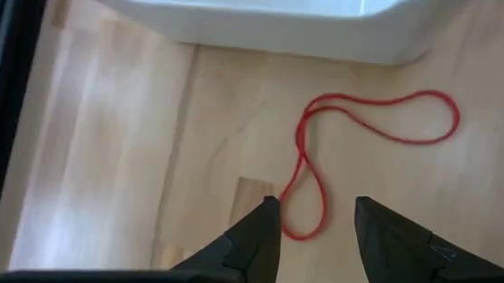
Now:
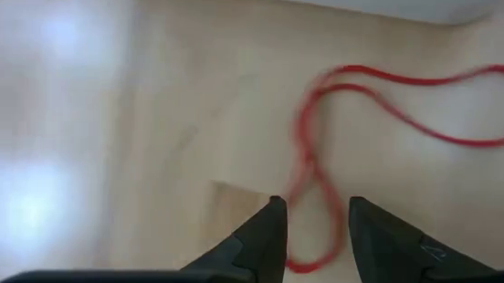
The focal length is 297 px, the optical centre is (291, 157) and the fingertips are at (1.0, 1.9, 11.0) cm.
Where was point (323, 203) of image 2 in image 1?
[317, 187]
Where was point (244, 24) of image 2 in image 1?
[261, 69]
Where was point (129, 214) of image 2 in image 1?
[178, 200]
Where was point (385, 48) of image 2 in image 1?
[355, 82]
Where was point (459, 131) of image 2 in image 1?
[406, 135]
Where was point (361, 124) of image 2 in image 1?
[340, 132]
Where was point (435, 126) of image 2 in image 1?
[390, 131]
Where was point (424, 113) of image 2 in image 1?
[382, 123]
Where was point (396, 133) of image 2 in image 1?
[364, 137]
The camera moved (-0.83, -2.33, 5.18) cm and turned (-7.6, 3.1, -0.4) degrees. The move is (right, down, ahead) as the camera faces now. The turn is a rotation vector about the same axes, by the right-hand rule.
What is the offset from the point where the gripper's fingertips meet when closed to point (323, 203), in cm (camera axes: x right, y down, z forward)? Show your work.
Match in image 1: (317, 187)
Lens distortion: small
Without the rotation = (317, 187) rotated by (7.6, -3.1, 0.4) degrees = (301, 148)
Shift in y = 148 - 203 = -55 px
Pixels from centre = 148 - 157 = -9 px
Depth = (focal length · move down - pixels from centre · move ahead) / shift = (297 · (-2.33) - (-9) · 5.18) / (-55) = (-692.01 - (-46.62)) / (-55) = -645.39 / (-55) = 11.7 cm
Right of the camera = (x - centre x) · depth / focal length = (323 - 291) · 11.7 / 297 = 1.3 cm
Down from the camera = (y - centre y) · depth / focal length = (203 - 157) · 11.7 / 297 = 1.8 cm
From the fingertips = (right, down, depth) - fingertips = (1.3, 1.8, 11.7) - (1.0, 1.9, 11.0) = (0.3, -0.1, 0.7) cm
Is that point where the fingertips would close? maybe
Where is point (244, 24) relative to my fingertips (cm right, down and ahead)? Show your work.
Match in image 1: (261, 69)
Lens distortion: small
Without the rotation = (261, 69) rotated by (7.6, -3.1, 0.4) degrees = (243, 23)
Shift in x = 243 - 244 = -1 px, too small to triangulate
Estimated depth ≈ 12.0 cm
Right of the camera = (x - centre x) · depth / focal length = (244 - 291) · 12.0 / 297 = -1.9 cm
Down from the camera = (y - centre y) · depth / focal length = (24 - 157) · 12.0 / 297 = -5.4 cm
From the fingertips = (right, down, depth) - fingertips = (-1.9, -5.4, 12.0) - (1.0, 1.9, 11.0) = (-2.9, -7.3, 1.0) cm
Is that point where the fingertips would close? no
